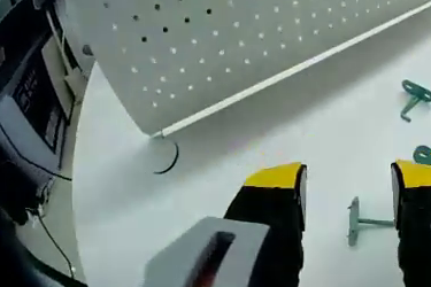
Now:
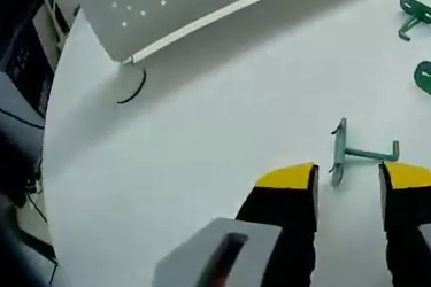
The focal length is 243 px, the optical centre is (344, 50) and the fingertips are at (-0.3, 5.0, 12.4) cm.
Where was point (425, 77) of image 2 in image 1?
[423, 157]
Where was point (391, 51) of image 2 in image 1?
[394, 134]
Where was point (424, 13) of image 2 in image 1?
[423, 93]
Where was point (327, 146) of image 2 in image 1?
[344, 217]
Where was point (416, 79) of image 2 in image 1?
[415, 160]
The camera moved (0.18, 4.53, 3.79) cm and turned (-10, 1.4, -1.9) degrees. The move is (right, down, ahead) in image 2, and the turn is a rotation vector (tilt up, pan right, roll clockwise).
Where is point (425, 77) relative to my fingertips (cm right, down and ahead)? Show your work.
In image 1: (423, 157)
Lens distortion: too large to triangulate
Estimated depth ≈ 18.0 cm
Right of the camera ≈ 6.3 cm
Down from the camera ≈ 2.1 cm
Offset = (right, down, depth) - fingertips = (6.3, 2.1, 18.0) - (-0.3, 5.0, 12.4) = (6.6, -2.9, 5.6) cm
Between the fingers? no
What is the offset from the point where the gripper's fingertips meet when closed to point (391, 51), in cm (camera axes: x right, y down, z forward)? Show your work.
In image 1: (394, 134)
Lens distortion: too large to triangulate
Estimated depth ≈ 21.9 cm
Right of the camera = (x - centre x) × depth / focal length = (391 - 344) × 21.9 / 243 = 4.2 cm
Down from the camera = (y - centre y) × depth / focal length = (51 - 50) × 21.9 / 243 = 0.1 cm
Offset = (right, down, depth) - fingertips = (4.2, 0.1, 21.9) - (-0.3, 5.0, 12.4) = (4.5, -4.9, 9.5) cm
Between the fingers? no
